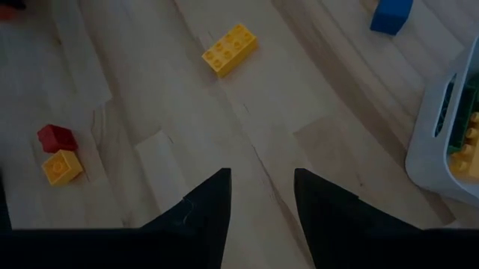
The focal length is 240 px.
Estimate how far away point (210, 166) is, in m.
0.29
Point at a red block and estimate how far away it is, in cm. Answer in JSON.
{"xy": [55, 135], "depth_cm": 30.2}
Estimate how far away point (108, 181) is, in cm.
30.8
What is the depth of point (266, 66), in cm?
30.1
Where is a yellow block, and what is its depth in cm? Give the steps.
Location: (62, 167)
Endpoints: (53, 155), (70, 180)
Size in the image = sqrt((70 - 53)^2 + (180 - 155)^2) = 30 px
Actual size ≈ 3.8 cm
Depth = focal length * actual size / size in the image = 240 * 3.8 / 30 = 30.4 cm
